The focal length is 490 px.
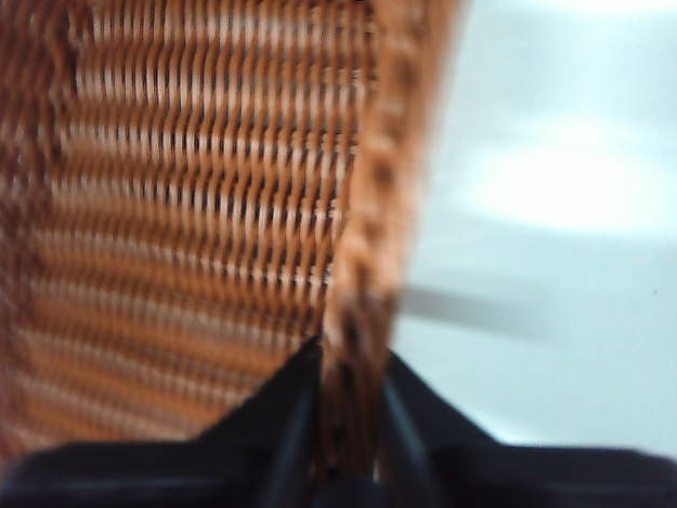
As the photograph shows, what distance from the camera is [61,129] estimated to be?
21.9 cm

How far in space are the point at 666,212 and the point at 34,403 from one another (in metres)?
0.263

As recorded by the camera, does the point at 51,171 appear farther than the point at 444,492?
Yes

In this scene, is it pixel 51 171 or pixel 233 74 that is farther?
pixel 51 171

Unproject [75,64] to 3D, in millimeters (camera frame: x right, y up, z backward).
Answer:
(-113, 82, -213)

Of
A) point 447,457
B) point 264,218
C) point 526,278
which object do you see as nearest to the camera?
point 447,457

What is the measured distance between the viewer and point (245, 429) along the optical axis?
83 millimetres

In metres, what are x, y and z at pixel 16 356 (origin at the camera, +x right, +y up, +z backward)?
(-0.146, -0.047, -0.224)

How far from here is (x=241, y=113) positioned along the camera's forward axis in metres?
0.190

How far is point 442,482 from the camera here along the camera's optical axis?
0.067 metres

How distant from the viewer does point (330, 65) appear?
0.178 metres

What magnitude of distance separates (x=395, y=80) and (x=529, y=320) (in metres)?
0.095

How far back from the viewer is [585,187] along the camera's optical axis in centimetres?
16.2

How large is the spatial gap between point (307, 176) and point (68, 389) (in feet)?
0.473

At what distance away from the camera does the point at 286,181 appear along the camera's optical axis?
0.608 ft

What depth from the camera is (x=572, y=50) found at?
16.5cm

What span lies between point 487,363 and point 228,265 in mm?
105

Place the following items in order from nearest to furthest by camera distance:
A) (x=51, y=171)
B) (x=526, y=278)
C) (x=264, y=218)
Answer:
(x=526, y=278) → (x=264, y=218) → (x=51, y=171)

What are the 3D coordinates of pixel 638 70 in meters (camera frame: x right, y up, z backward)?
(0.097, 0.059, -0.157)

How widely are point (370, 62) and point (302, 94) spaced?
0.027 m

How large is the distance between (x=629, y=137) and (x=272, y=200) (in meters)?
0.125

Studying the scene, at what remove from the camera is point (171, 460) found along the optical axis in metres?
0.056
